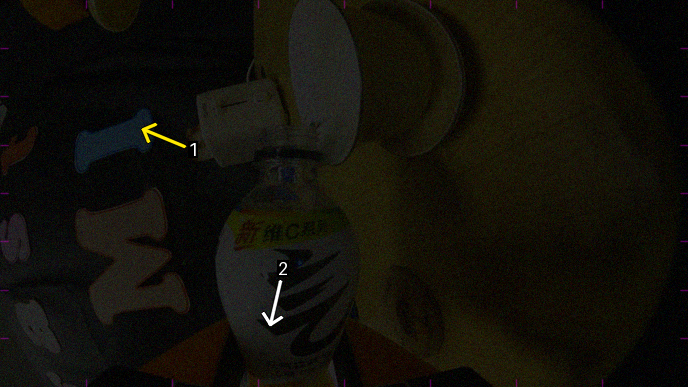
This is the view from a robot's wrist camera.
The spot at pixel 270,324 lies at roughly 7.3 cm from the camera.
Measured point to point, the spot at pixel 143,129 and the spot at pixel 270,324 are 72.2 cm apart.
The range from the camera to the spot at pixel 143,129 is 52.9 cm.
